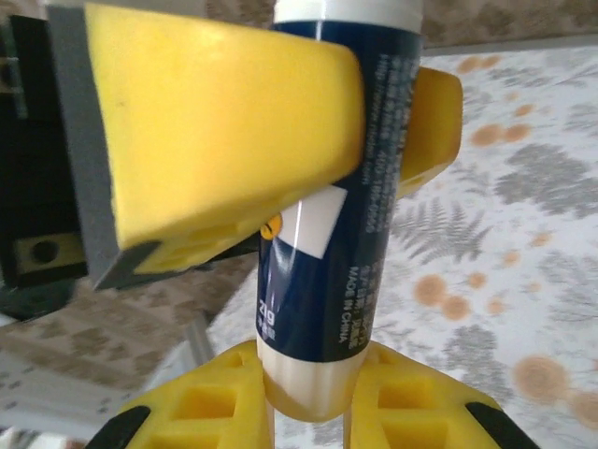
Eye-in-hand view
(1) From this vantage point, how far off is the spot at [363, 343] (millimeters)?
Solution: Maybe 72 millimeters.
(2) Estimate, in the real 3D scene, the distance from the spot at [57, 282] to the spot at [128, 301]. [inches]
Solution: Just about 28 inches.
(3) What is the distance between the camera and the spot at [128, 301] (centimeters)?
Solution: Its depth is about 73 centimeters.
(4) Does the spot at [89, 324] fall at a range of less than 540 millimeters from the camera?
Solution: no
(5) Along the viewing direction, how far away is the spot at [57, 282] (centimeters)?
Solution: About 10 centimeters.
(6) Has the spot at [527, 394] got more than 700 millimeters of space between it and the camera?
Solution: no
